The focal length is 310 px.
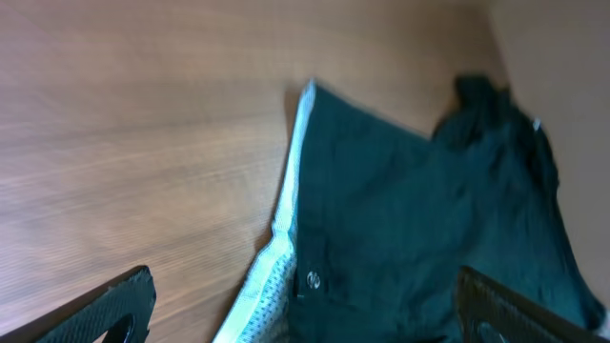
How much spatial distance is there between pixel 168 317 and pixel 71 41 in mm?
241

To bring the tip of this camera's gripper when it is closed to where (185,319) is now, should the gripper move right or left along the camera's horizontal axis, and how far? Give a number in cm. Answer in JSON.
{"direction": "left", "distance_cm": 9.9}

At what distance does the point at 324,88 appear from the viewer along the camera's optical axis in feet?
1.327

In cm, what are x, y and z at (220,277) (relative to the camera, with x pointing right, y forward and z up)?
(-7.7, 28.0, -9.6)

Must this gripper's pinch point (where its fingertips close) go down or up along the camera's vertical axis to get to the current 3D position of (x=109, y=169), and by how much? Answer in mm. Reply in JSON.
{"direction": "up", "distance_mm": 36}

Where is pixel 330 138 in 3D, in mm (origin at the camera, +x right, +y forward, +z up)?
(31, 390, 42)

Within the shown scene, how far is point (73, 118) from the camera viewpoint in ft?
0.797

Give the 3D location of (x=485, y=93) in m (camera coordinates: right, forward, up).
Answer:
(0.369, 0.629, 0.161)

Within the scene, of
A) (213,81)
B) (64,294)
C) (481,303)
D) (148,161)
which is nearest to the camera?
(481,303)

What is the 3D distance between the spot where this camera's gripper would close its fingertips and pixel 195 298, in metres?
0.207

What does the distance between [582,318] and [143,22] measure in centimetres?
84.9

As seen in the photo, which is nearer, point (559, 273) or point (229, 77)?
point (229, 77)

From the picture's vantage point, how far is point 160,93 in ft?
0.935

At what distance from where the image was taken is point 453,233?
1.561 feet

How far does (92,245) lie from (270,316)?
16.2 centimetres

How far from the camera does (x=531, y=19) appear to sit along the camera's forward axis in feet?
2.305

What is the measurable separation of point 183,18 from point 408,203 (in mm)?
363

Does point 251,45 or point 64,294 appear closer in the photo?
point 64,294

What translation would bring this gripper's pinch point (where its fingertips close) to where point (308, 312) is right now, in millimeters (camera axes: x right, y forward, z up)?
(4, 224, -111)

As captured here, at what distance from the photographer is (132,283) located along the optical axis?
0.083m

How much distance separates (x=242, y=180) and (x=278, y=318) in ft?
0.455

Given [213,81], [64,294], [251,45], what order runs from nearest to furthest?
[64,294]
[213,81]
[251,45]

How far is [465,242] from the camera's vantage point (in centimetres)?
48.3

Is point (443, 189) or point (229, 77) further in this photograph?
point (443, 189)

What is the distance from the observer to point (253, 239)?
0.305 meters

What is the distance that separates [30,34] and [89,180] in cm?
12.2

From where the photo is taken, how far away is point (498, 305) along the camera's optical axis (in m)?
0.073
